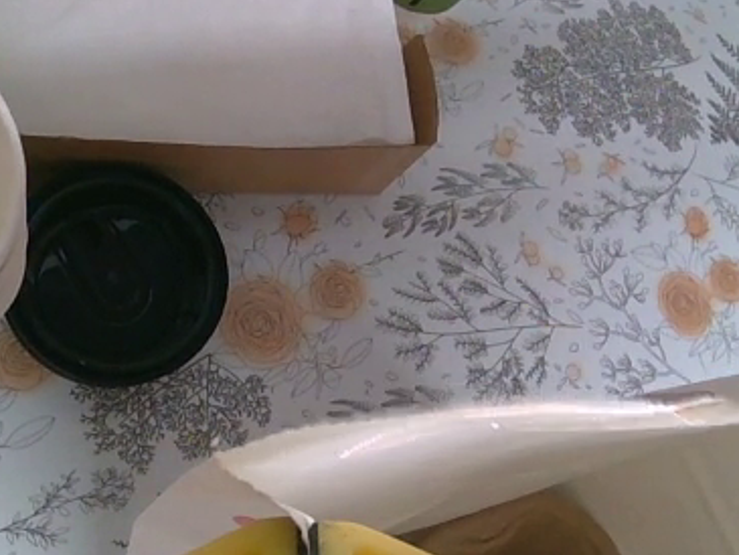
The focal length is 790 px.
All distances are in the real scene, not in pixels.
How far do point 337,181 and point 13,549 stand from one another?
21.3cm

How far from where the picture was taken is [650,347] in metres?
0.459

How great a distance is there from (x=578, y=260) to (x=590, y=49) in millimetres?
145

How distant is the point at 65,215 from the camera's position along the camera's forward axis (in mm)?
303

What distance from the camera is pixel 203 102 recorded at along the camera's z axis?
12.97 inches

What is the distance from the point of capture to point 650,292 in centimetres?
47.1

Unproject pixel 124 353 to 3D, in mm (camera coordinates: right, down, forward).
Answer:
(-98, 30, 307)

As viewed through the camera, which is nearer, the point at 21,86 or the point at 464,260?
the point at 21,86

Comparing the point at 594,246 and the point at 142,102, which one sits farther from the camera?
the point at 594,246

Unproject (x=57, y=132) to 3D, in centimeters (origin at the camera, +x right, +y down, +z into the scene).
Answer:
(-12.1, -5.6, 29.6)

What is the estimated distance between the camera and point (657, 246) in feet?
1.589

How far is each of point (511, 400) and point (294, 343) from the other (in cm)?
11.9

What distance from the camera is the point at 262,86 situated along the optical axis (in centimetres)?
34.3

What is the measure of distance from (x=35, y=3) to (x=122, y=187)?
0.085m

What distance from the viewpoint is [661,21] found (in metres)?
0.546

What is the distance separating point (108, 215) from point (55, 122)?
4.2 centimetres

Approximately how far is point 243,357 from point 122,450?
0.067m

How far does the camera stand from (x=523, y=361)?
41.9 cm

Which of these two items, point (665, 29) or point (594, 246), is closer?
point (594, 246)

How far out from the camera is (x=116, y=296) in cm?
31.2

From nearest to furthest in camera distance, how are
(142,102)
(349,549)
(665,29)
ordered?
1. (349,549)
2. (142,102)
3. (665,29)

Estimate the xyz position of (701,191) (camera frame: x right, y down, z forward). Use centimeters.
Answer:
(20.7, -5.4, 51.4)

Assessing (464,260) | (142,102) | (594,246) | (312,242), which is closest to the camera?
(142,102)
